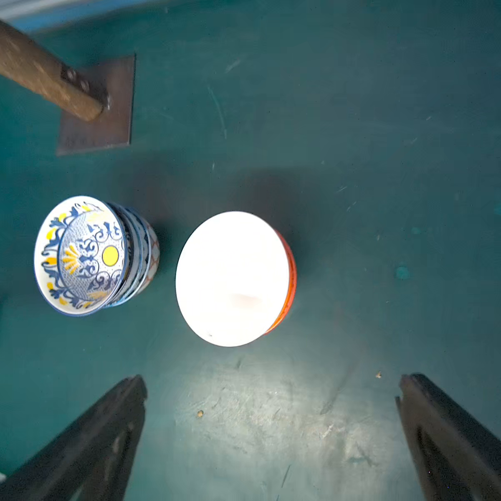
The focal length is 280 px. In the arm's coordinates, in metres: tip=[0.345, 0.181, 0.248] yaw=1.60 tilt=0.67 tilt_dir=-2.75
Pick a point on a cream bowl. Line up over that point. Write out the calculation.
Cream bowl: pixel (232, 278)
Where the gripper would land: (327, 322)
Gap right in the picture ≈ -0.080 m
Gap up in the picture ≈ 0.044 m
Picture right, in the arm's axes = (cos(yaw), sin(yaw)) = (cos(1.60), sin(1.60)) = (-0.029, 1.000)
Picture up, in the arm's axes = (-sin(yaw), cos(yaw)) = (-1.000, -0.029)
Move = gap right × picture right + gap up × picture up = -0.080 × (-0.029, 1.000) + 0.044 × (-1.000, -0.029) = (-0.042, -0.081) m
Target = tip + move = (0.345, 0.181) + (-0.042, -0.081) = (0.303, 0.100) m
Length of the move = √((-0.042)² + (-0.081)²) = 0.091 m
Lined up before the move (within 0.02 m)? 0.091 ≥ 0.02, so no
